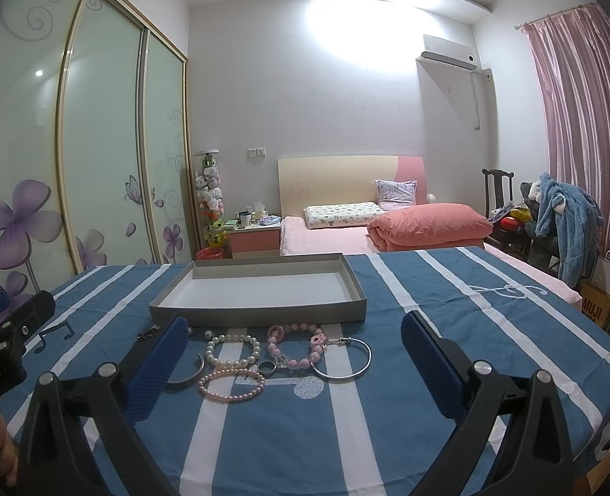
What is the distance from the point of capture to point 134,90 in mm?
1199

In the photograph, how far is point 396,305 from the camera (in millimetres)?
378

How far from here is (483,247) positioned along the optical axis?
125.7 centimetres

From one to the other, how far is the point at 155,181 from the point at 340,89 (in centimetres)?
186.2

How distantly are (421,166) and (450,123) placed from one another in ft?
2.35

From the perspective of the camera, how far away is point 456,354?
0.07 m

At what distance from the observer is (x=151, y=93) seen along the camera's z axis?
4.570 feet

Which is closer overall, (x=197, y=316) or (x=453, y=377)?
(x=453, y=377)

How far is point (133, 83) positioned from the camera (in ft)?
3.82

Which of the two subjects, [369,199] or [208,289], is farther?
[369,199]

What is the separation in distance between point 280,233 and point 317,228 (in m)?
0.33

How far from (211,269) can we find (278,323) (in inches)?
9.77

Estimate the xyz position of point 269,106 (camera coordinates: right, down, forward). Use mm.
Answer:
(-326, -1330, 2150)

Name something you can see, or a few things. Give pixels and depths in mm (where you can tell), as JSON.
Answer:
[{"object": "silver cuff", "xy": [187, 382], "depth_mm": 236}, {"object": "white pearl bracelet", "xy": [233, 350]}, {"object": "pink bead strand", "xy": [294, 345]}, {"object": "pink pearl bracelet", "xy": [231, 385]}, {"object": "ring", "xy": [266, 367]}, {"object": "thin silver bangle", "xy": [341, 360]}]

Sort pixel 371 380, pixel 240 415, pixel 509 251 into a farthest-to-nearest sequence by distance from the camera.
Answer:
pixel 509 251
pixel 371 380
pixel 240 415

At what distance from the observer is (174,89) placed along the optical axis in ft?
5.76

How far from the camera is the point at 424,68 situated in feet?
6.80

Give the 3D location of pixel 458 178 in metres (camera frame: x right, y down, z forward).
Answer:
(1.728, -0.768, 2.438)
